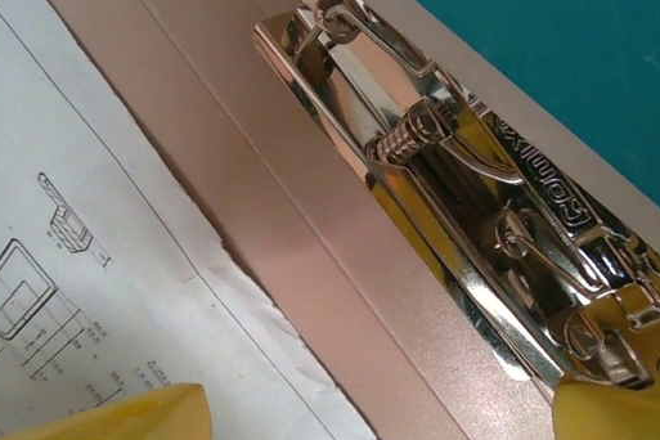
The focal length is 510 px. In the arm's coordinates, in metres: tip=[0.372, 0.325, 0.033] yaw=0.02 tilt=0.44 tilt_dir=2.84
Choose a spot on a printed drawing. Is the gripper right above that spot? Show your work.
Printed drawing: at (67, 225)
Where the gripper would land: (420, 353)
Offset right in the picture: about -0.105 m
Offset up in the picture: about 0.018 m
Picture right, in the arm's axes = (cos(yaw), sin(yaw)) = (cos(0.02), sin(0.02)) = (1.000, 0.020)
Picture up, in the arm's axes = (-sin(yaw), cos(yaw)) = (-0.020, 1.000)
Move = offset right * picture right + offset up * picture up = -0.105 * (1.000, 0.020) + 0.018 * (-0.020, 1.000) = (-0.105, 0.016) m
Target = tip + move = (0.372, 0.325) + (-0.105, 0.016) = (0.267, 0.341) m
Length of the move = sqrt((-0.105)^2 + 0.016^2) = 0.106 m
Lined up (within 0.02 m)? 0.106 >= 0.02, so no
